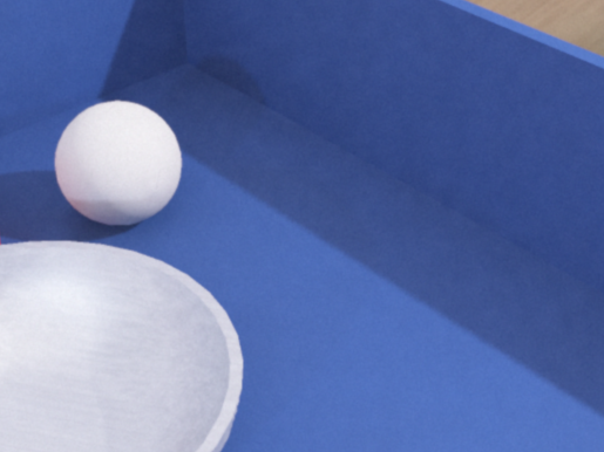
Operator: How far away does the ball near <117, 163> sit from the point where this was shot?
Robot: 0.359 meters
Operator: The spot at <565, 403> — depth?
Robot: 0.315 meters
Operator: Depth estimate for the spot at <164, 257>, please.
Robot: 0.370 meters
